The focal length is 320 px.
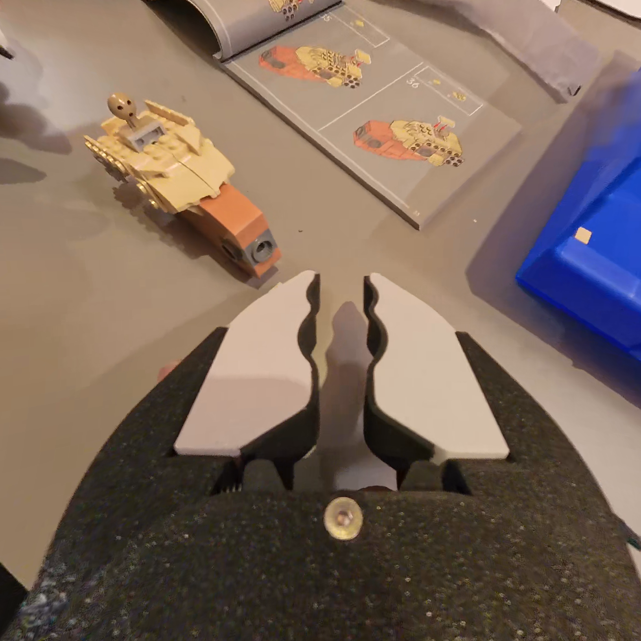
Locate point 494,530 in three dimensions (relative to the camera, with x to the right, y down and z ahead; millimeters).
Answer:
(27, 32, 49)

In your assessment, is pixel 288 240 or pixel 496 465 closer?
pixel 496 465

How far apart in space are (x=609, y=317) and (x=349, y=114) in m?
0.197

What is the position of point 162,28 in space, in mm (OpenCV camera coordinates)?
(-119, -222, 235)

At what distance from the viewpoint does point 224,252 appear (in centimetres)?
16.3

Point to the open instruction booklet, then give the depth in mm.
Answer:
(373, 118), 211 mm

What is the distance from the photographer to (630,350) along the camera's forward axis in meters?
0.138

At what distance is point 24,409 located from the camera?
156 mm

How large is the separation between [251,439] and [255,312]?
1.77 inches

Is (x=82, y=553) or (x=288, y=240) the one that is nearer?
(x=82, y=553)

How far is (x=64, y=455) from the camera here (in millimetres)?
150

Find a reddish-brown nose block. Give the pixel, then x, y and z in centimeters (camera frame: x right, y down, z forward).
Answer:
(236, 227), at (-3.4, -4.0, 13.5)

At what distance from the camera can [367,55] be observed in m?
0.230

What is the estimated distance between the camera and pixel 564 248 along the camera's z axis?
0.126 m

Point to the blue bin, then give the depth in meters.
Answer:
(602, 290), 0.125 meters

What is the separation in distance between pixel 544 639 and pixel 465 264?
0.561 feet

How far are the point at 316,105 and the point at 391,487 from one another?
23.8 cm

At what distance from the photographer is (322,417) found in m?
0.156

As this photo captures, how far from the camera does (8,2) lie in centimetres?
23.6
